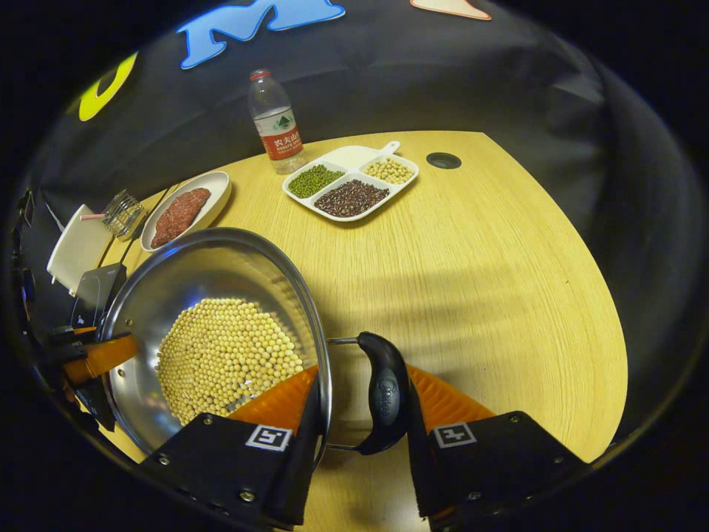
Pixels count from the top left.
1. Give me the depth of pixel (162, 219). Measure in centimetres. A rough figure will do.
That's 33 cm.
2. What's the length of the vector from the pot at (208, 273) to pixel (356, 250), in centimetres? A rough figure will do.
Around 16 cm.
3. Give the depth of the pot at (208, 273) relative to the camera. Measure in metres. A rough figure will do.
Looks like 0.21 m.
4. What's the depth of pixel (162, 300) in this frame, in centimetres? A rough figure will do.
It's about 20 cm away.
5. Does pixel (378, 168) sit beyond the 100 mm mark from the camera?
Yes.
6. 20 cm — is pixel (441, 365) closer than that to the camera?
Yes.
